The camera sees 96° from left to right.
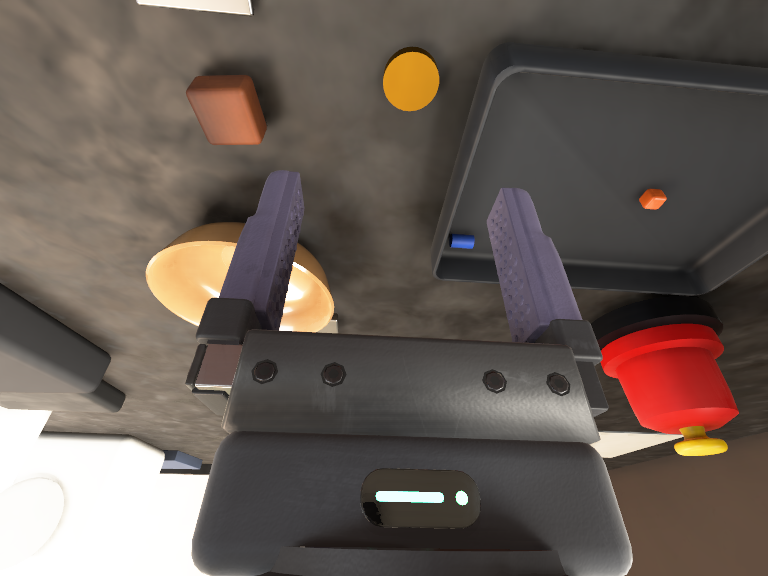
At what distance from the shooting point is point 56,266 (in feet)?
1.021

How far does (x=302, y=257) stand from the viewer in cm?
24.3

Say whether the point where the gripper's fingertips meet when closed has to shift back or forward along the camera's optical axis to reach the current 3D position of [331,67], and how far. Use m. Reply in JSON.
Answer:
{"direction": "forward", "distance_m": 0.049}

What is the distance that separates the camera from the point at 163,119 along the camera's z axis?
19.8cm

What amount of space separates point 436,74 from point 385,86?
0.084 feet

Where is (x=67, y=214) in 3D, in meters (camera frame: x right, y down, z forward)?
(-0.235, -0.055, 0.259)

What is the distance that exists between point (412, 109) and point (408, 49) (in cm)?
2.7

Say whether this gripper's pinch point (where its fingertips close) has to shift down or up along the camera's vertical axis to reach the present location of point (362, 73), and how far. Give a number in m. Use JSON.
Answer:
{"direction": "up", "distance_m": 0.076}

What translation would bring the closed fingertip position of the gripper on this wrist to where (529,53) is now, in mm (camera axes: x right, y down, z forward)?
(57, -68, 24)

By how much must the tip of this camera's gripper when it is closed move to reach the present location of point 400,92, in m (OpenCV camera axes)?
(0.003, -0.067, 0.052)

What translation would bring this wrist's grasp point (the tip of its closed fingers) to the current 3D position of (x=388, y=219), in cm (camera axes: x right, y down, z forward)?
(-0.2, -1.8, 13.2)

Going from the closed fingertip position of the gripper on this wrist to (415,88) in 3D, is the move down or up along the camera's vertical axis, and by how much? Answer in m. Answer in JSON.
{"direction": "up", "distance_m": 0.068}

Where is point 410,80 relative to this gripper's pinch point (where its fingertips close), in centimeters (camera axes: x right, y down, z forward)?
(0.8, -7.1, 4.7)

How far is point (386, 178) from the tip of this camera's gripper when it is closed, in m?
0.110

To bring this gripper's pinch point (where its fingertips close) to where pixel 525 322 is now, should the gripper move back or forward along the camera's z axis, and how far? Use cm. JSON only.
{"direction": "back", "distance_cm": 3.0}

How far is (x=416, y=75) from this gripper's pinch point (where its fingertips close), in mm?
86

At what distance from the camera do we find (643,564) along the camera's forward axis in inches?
40.97

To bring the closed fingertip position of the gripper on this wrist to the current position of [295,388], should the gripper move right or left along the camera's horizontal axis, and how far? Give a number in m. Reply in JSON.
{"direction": "left", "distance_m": 0.022}

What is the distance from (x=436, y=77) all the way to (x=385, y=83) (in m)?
0.025

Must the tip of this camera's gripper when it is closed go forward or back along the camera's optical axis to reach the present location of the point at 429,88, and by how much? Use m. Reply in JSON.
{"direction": "forward", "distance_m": 0.050}
